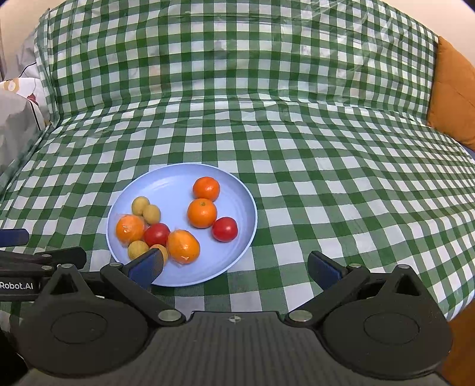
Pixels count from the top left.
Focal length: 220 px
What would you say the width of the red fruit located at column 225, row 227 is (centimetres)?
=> 3.1cm.
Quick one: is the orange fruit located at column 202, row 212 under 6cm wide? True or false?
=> True.
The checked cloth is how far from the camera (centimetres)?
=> 59.4cm.
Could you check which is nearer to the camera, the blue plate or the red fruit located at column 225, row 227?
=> The red fruit.
